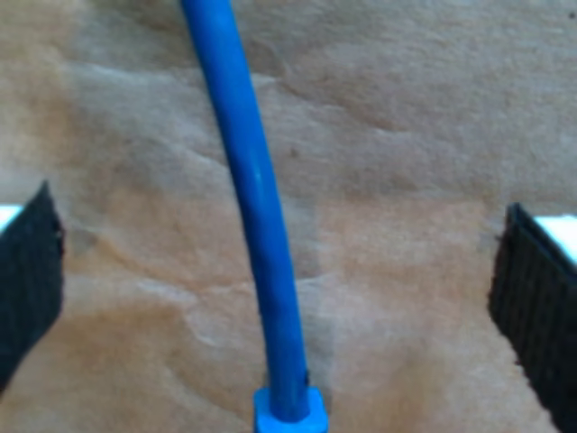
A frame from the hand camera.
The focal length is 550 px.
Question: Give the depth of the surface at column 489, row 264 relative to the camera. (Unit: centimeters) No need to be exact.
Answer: Approximately 10cm.

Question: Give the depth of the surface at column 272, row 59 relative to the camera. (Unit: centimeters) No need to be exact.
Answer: Approximately 9cm.

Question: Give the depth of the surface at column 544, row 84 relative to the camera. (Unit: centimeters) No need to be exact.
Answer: Approximately 9cm.

